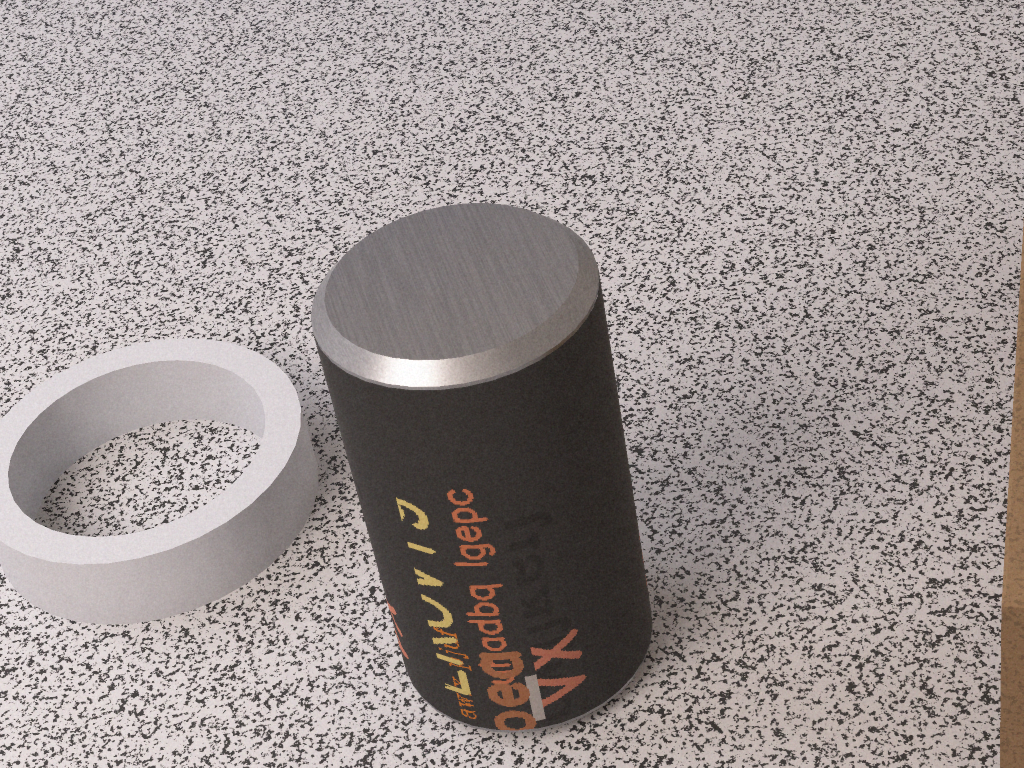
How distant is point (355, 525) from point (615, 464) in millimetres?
126

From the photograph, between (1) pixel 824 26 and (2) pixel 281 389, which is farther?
(1) pixel 824 26

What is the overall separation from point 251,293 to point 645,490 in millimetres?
173

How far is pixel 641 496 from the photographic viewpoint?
55.6cm

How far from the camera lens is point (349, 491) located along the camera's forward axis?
57.7cm

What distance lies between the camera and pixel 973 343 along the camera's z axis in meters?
0.585

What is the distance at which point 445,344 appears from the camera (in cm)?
42.4

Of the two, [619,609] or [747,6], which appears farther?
[747,6]

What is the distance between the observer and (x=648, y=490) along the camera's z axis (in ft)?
1.830

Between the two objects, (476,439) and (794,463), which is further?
(794,463)

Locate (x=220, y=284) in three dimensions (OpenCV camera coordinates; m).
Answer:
(-0.099, -0.034, 0.667)

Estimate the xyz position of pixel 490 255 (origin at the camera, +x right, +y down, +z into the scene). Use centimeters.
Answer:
(-0.5, -2.9, 44.6)

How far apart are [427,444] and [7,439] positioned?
199 mm

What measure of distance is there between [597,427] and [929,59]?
317mm

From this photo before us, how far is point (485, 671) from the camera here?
47.8cm

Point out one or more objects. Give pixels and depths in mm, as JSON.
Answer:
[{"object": "can", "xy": [490, 461], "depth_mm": 434}]

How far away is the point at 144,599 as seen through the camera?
0.542 metres

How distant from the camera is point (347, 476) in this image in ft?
1.909
